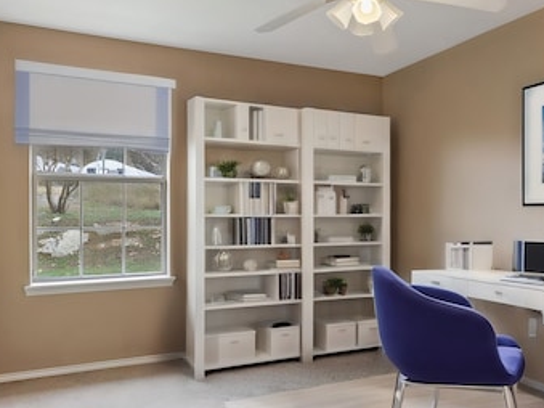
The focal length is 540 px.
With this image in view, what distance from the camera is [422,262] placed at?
4.57m

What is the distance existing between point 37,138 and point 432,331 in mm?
3181

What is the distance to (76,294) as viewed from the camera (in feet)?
14.1

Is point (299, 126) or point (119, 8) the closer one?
point (119, 8)

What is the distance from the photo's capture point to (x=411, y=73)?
15.5 ft

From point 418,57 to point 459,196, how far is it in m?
1.28

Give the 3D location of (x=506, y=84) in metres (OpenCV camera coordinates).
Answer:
(1.64, -0.84, 3.62)

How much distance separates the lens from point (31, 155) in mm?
4274

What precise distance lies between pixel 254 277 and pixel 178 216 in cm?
79

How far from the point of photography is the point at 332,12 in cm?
255

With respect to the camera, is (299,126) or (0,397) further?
(299,126)

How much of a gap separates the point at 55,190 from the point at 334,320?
8.03 ft

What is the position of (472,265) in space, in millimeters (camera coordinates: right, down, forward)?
(1390, 429, 3591)

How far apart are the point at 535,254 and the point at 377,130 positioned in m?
1.95

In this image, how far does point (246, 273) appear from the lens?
4324 millimetres

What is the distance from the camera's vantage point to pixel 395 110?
16.4 ft

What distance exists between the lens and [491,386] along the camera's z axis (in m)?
2.22

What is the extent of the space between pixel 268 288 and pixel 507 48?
2.59 m

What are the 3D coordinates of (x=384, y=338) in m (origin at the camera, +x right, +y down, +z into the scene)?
(0.54, 0.64, 2.55)

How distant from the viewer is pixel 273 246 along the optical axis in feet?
14.6
